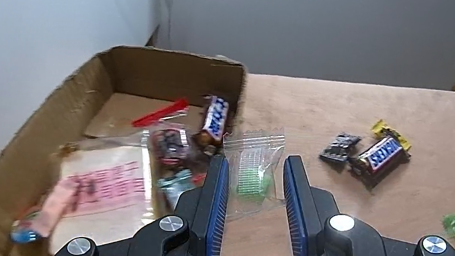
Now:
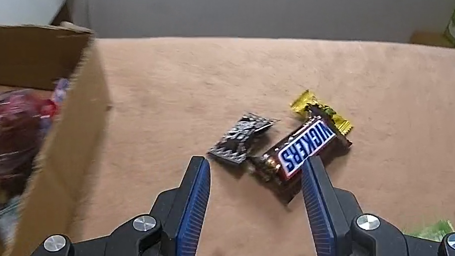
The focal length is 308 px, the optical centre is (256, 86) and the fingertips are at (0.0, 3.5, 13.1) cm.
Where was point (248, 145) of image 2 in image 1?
[347, 151]
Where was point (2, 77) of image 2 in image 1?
[140, 89]
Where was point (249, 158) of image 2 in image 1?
[348, 158]
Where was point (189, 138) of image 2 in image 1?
[304, 146]
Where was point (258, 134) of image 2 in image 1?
[352, 145]
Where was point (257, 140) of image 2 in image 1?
[351, 148]
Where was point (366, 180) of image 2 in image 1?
[419, 181]
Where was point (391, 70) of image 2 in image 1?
[436, 110]
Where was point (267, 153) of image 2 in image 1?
[359, 156]
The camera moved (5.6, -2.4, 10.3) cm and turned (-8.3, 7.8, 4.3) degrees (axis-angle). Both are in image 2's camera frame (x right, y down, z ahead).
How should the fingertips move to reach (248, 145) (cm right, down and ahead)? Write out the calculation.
In image 1: (347, 151)
Lens distortion: too large to triangulate
Estimated depth ≈ 20.0 cm
Right of the camera = (x − centre x) × depth ÷ focal length = (248 − 256) × 20.0 ÷ 308 = -0.5 cm
Down from the camera = (y − centre y) × depth ÷ focal length = (145 − 86) × 20.0 ÷ 308 = 3.8 cm
From the fingertips = (right, down, depth) − fingertips = (-0.5, 3.8, 20.0) − (0.0, 3.5, 13.1) = (-0.5, 0.3, 6.9) cm
Between the fingers? no
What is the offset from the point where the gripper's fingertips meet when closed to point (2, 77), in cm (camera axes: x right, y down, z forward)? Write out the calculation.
In image 1: (140, 89)
Lens distortion: too large to triangulate
Estimated depth ≈ 21.0 cm
Right of the camera ≈ -23.2 cm
Down from the camera ≈ -0.8 cm
From the fingertips = (right, down, depth) − fingertips = (-23.2, -0.8, 21.0) − (0.0, 3.5, 13.1) = (-23.2, -4.3, 7.9) cm
Between the fingers? no
